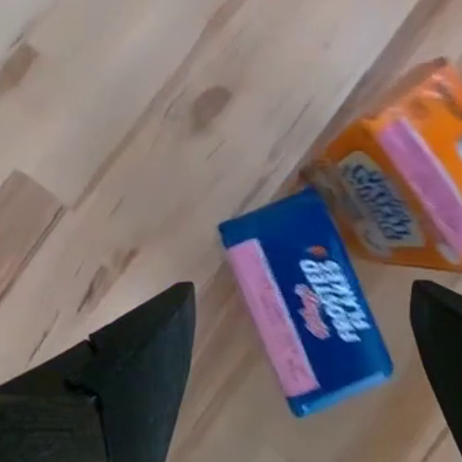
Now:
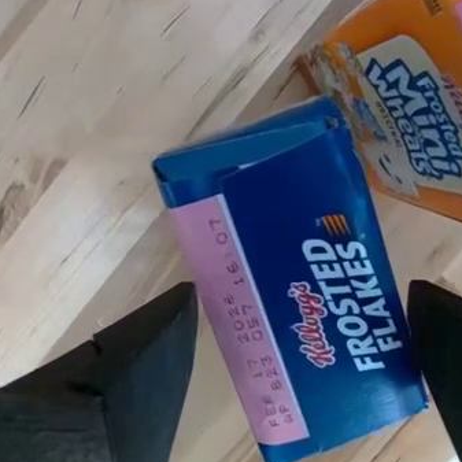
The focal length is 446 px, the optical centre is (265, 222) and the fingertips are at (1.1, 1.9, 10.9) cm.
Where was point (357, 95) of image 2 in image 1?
[342, 190]
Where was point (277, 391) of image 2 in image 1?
[296, 355]
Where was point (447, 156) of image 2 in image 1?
[399, 222]
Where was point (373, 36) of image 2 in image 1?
[343, 153]
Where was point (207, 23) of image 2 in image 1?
[239, 151]
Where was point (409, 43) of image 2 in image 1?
[362, 154]
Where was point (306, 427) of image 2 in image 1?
[316, 380]
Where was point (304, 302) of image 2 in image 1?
[304, 296]
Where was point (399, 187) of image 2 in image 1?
[379, 252]
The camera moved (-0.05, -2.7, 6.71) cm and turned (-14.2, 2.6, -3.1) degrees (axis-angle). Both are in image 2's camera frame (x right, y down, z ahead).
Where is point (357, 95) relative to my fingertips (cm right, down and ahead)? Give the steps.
In image 1: (342, 190)
Lens distortion: small
Without the rotation = (342, 190) rotated by (14.2, -2.6, 3.1) degrees = (329, 79)
Parallax in x = 329 - 357 = -28 px
Pixels from centre = 329 - 265 = 64 px
Depth = (focal length · move right - pixels from centre · move ahead) / parallax = (446 · (-0.05) - 64 · 6.71) / (-28) = (-22.3 - 429.44) / (-28) = -451.74 / (-28) = 16.1 cm
Right of the camera = (x - centre x) · depth / focal length = (357 - 265) · 16.1 / 446 = 3.3 cm
Down from the camera = (y - centre y) · depth / focal length = (95 - 222) · 16.1 / 446 = -4.6 cm
Offset = (right, down, depth) - fingertips = (3.3, -4.6, 16.1) - (1.1, 1.9, 10.9) = (2.2, -6.5, 5.2) cm
Would closing now pinch that exact spot? no
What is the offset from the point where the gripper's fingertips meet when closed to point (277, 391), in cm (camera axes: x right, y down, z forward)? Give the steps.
In image 1: (296, 355)
Lens distortion: small
Without the rotation = (296, 355) rotated by (14.2, -2.6, 3.1) degrees = (271, 241)
Parallax in y = 241 - 391 = -150 px
Pixels from centre = 241 - 222 = 19 px
Depth = (focal length · move down - pixels from centre · move ahead) / parallax = (446 · (-2.7) - 19 · 6.71) / (-150) = (-1204.2 - 127.49) / (-150) = -1331.69 / (-150) = 8.9 cm
Right of the camera = (x - centre x) · depth / focal length = (277 - 265) · 8.9 / 446 = 0.2 cm
Down from the camera = (y - centre y) · depth / focal length = (391 - 222) · 8.9 / 446 = 3.4 cm
Offset = (right, down, depth) - fingertips = (0.2, 3.4, 8.9) - (1.1, 1.9, 10.9) = (-0.9, 1.5, -2.0) cm
Would closing now pinch that exact spot? yes
